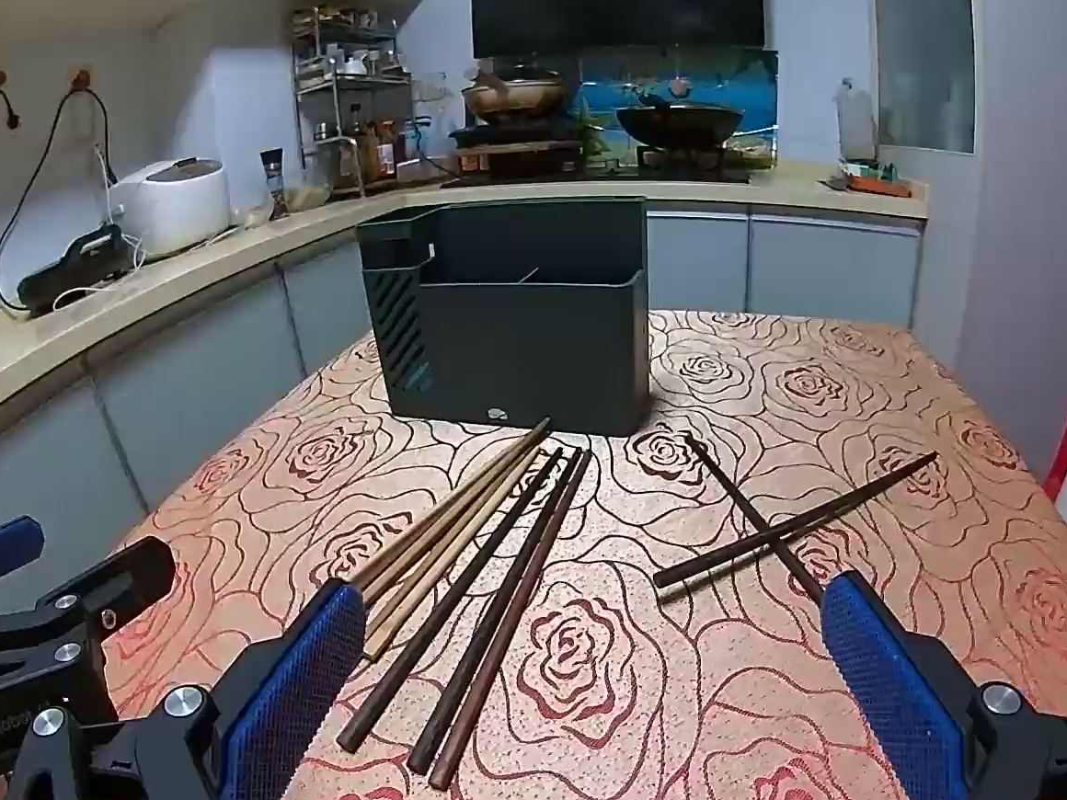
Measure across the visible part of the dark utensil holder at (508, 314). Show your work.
Actual size ≈ 16.6 cm
Edges: (501, 203), (505, 424)
Size in pixels = √((505 − 501)² + (424 − 203)²) = 221 px
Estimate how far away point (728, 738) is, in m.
0.198
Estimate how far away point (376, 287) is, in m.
0.402
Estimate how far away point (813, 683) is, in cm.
21.7
